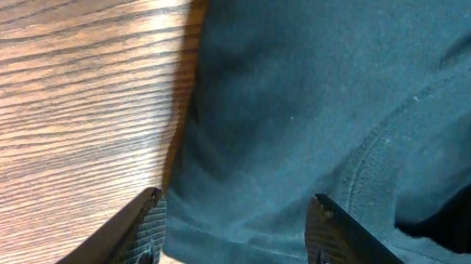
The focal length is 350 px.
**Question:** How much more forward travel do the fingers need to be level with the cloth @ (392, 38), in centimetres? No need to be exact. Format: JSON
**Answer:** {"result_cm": 8}

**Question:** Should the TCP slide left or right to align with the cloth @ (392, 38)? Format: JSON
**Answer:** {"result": "right"}

